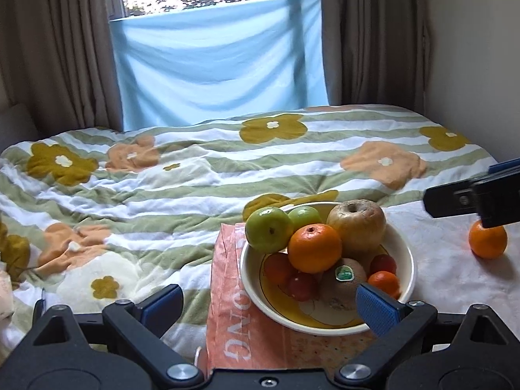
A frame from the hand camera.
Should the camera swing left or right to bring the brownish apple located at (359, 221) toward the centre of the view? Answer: right
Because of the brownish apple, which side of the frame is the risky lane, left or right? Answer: right
